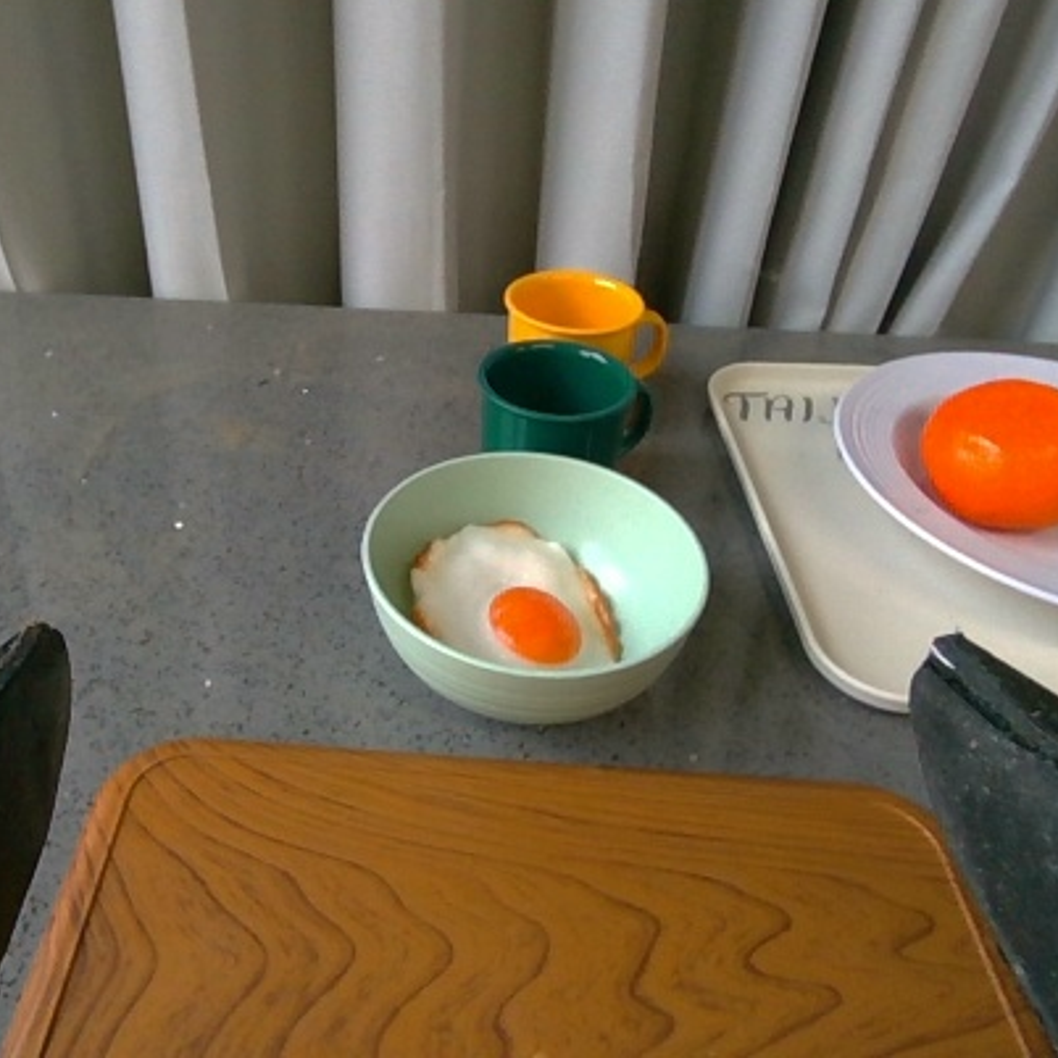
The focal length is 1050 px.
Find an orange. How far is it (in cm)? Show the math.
Position in the image: (1011, 453)
Edges: (1013, 380), (1013, 532)
Span in the image = 532 - 380 = 152 px
Real span ≈ 7.2 cm
Distance = focal length × real span / span in the image = 1050 × 7.2 / 152 = 49.7 cm
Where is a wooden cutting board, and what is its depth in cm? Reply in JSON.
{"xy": [519, 911], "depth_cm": 31.8}
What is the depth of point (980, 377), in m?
0.563
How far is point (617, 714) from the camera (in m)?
0.398
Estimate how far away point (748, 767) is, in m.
0.377
